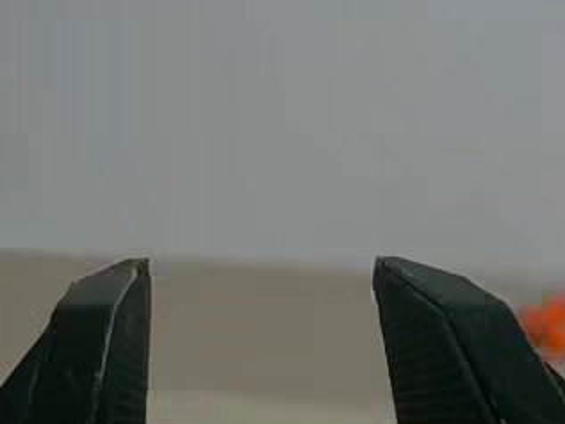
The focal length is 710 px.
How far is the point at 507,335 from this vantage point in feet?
0.248

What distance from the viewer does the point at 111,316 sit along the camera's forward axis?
76mm

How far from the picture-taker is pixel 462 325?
77 millimetres

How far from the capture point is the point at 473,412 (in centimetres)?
7.0

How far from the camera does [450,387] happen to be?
0.245 ft

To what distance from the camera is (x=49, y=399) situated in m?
0.065

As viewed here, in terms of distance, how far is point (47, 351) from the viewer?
71mm
